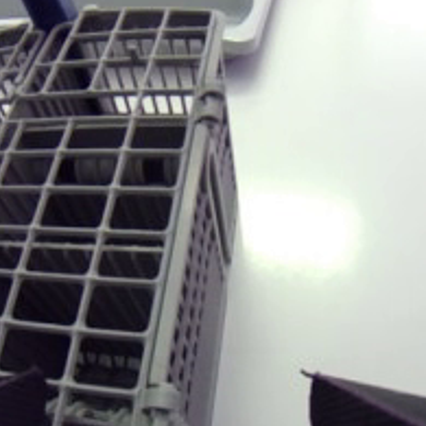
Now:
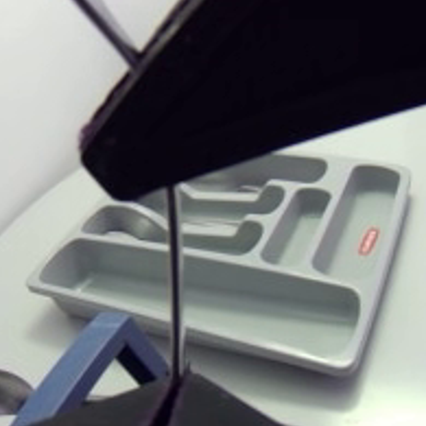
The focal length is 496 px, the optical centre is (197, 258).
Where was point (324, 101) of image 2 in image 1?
moved
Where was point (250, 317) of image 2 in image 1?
hidden
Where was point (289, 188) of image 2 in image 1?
out of view
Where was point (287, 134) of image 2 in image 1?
moved
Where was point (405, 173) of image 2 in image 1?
out of view
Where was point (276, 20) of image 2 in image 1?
moved
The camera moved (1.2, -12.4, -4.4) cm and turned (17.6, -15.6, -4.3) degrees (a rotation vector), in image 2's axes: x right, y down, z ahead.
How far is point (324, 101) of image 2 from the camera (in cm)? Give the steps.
Same point in image 1: it moved, so can't triangulate
Estimated depth ≈ 7.1 cm
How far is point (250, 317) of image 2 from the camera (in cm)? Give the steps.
Same point in image 1: hidden, so can't triangulate
Estimated depth ≈ 46.9 cm
